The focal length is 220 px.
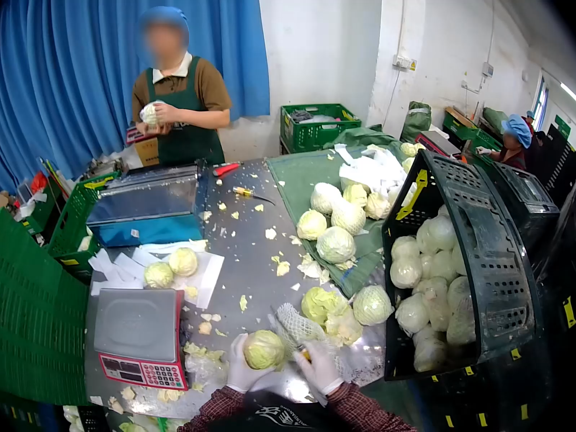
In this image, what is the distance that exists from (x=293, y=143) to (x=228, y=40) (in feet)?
3.03

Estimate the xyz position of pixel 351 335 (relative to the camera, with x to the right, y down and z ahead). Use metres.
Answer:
(0.196, 0.358, 0.580)

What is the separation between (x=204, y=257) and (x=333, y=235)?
0.44 m

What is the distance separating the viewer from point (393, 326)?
59.4 centimetres

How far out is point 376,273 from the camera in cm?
72.6

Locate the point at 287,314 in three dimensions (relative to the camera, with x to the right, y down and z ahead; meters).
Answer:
(0.001, 0.259, 0.544)

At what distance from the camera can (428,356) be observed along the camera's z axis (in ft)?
1.34

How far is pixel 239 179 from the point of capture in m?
1.01

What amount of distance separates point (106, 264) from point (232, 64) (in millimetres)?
1435

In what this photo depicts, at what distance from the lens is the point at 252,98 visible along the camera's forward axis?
149.6 centimetres

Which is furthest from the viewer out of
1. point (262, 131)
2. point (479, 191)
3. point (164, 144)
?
point (262, 131)

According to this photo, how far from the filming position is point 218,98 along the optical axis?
2.640ft

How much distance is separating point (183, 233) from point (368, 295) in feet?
2.17

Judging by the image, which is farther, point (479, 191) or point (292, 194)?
point (292, 194)

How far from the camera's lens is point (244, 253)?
760 mm

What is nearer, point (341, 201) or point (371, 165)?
point (341, 201)

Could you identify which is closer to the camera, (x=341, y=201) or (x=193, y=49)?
(x=341, y=201)

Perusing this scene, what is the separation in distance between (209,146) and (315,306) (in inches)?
33.86

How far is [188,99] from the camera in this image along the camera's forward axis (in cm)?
79.1

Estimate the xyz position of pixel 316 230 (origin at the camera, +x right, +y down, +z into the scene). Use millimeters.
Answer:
(97, 51, 756)

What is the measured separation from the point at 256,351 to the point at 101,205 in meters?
0.76

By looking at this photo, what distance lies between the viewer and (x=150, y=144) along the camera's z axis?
1253 mm

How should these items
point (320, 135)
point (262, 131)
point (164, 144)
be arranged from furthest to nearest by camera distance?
point (262, 131) → point (320, 135) → point (164, 144)
